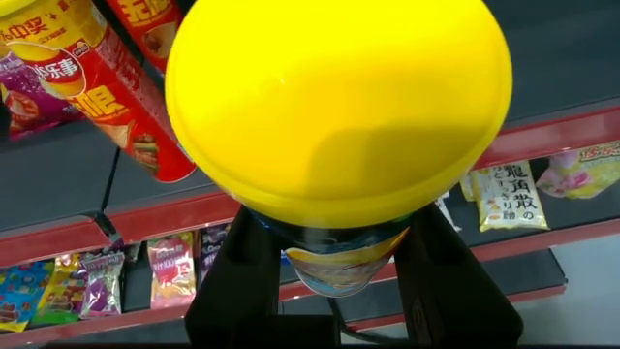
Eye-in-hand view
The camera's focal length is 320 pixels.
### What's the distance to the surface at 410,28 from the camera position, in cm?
The depth is 6.4 centimetres.

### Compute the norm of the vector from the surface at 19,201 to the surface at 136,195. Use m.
0.166 metres or so.

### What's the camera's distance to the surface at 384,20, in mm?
The depth is 65 millimetres.

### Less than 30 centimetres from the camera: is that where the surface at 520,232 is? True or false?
false

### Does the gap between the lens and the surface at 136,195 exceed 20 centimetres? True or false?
true

